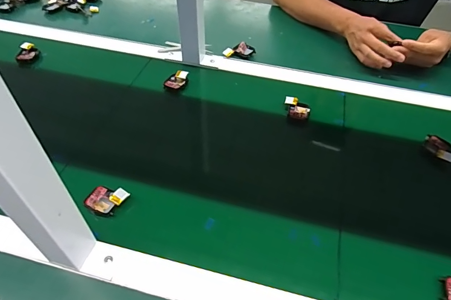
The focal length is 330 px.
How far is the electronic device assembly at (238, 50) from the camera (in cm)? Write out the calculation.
Edges: (223, 50), (255, 52)
True size: about 6.8 cm
Size in pixels = sqrt((255 - 223)^2 + (52 - 50)^2) = 32 px
Depth = focal length * true size / size in pixels = 330 * 6.8 / 32 = 70.1 cm
